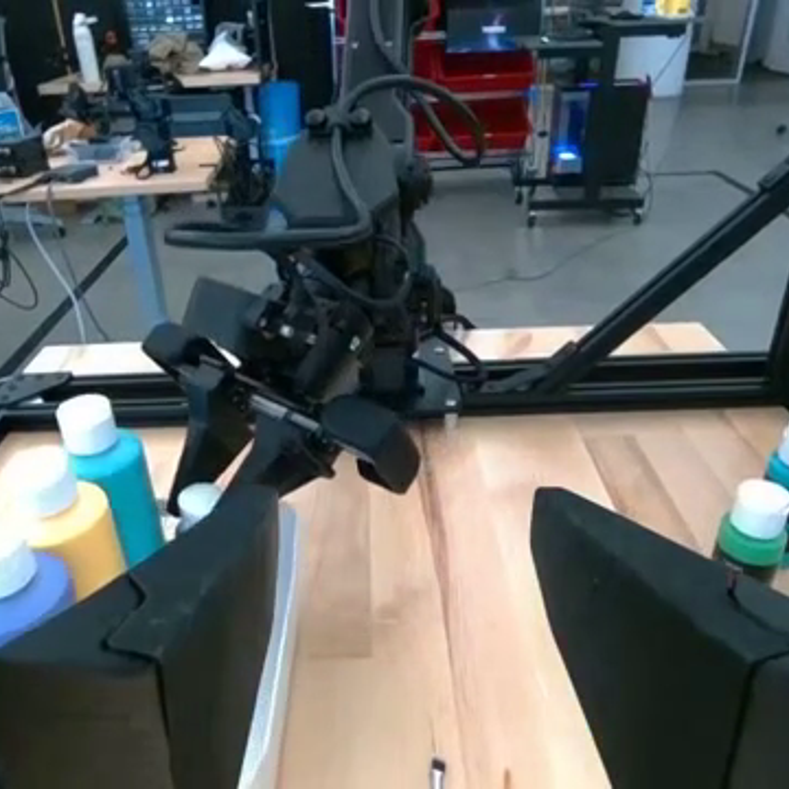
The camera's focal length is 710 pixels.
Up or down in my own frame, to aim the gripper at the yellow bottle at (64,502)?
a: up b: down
b
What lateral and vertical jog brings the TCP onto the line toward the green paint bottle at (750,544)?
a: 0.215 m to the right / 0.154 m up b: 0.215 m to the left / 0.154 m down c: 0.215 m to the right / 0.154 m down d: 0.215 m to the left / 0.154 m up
c
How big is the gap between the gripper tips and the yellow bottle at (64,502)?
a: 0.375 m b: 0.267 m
b
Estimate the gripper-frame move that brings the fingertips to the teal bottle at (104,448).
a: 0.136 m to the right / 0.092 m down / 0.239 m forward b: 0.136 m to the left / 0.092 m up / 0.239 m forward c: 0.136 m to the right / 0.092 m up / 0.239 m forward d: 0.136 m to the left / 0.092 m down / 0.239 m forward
d
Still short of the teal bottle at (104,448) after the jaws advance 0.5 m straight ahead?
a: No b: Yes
a
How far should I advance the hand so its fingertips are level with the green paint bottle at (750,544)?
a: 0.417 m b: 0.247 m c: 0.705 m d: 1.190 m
b
